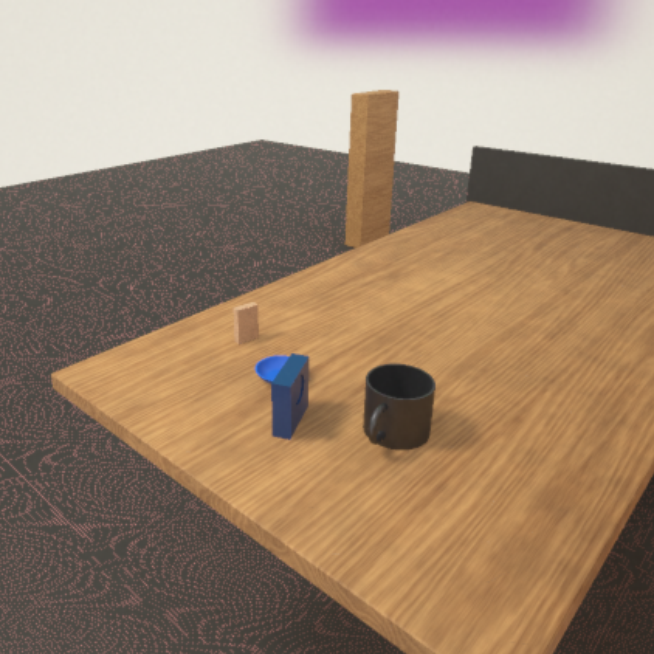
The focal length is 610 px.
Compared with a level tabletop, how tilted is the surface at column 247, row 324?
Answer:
90 deg.
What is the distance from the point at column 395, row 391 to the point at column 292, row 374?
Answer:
15.8cm.
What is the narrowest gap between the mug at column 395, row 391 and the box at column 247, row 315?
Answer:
28.2cm.
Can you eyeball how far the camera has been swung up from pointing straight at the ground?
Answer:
63 deg.
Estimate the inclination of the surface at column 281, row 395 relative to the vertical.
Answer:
0 deg.
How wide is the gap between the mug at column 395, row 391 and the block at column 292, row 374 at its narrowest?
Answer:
8.3cm.
